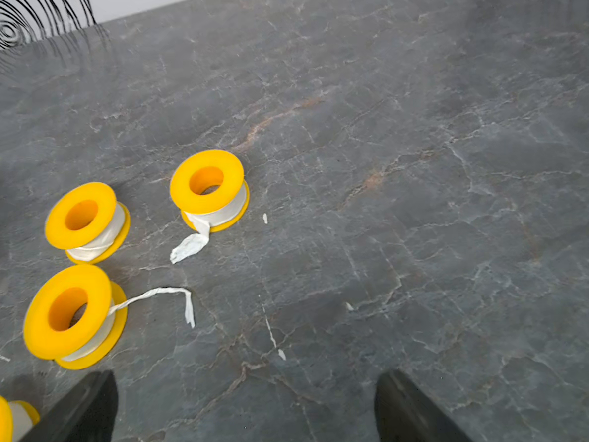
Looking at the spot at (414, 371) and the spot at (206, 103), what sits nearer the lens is the spot at (414, 371).
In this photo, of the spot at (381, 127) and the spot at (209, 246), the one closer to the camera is the spot at (209, 246).
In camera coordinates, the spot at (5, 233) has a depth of twenty-six centimetres.
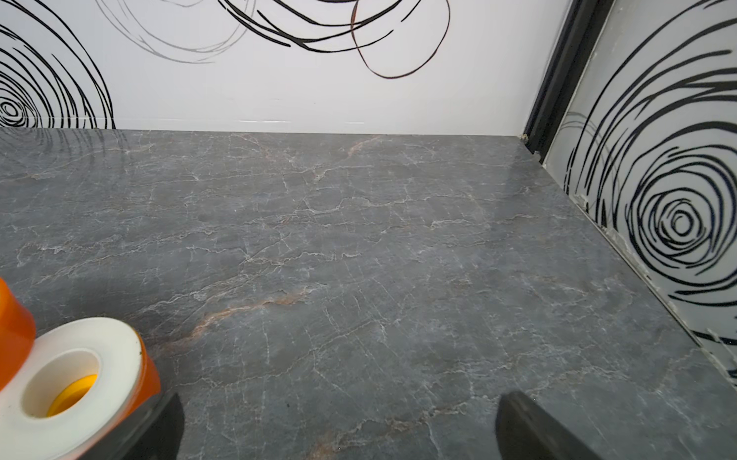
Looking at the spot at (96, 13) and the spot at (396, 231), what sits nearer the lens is the spot at (396, 231).
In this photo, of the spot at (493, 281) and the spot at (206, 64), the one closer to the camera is the spot at (493, 281).
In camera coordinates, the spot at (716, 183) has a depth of thirty centimetres.
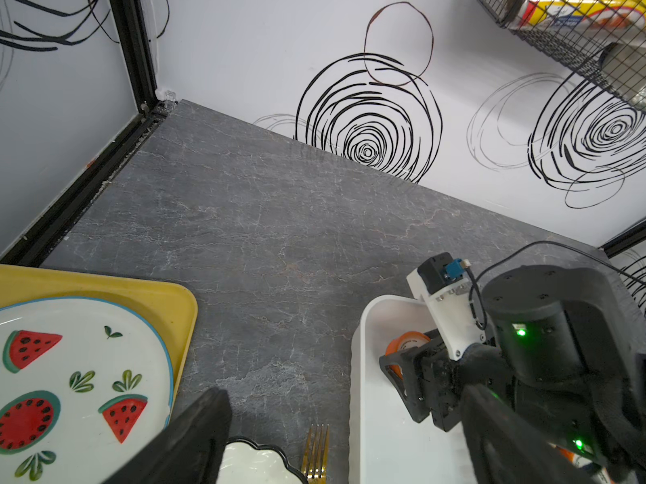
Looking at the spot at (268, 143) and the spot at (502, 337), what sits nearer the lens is the spot at (502, 337).
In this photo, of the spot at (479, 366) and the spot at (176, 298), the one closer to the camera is the spot at (479, 366).
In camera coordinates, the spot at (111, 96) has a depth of forty-eight centimetres.
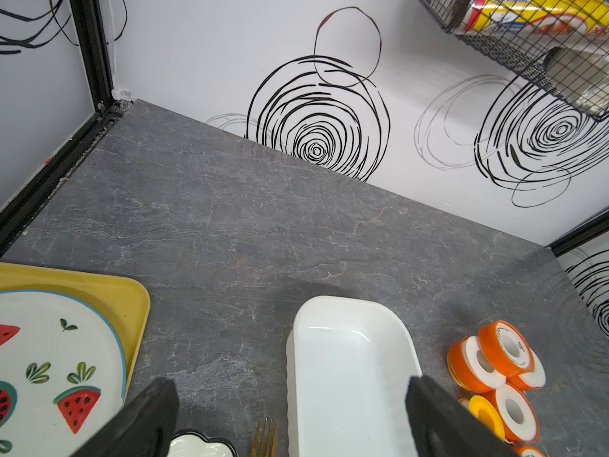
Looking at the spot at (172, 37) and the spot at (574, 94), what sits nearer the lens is the spot at (574, 94).
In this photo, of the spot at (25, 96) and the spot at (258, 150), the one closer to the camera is the spot at (25, 96).
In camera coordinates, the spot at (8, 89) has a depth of thirty-three centimetres.
